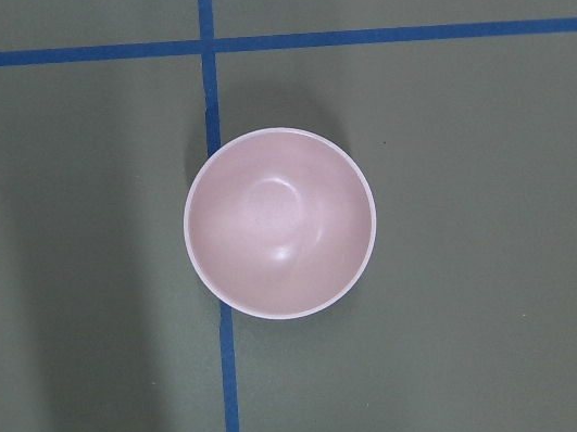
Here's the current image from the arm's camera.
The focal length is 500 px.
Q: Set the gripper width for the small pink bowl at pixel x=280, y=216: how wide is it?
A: 4.7 inches
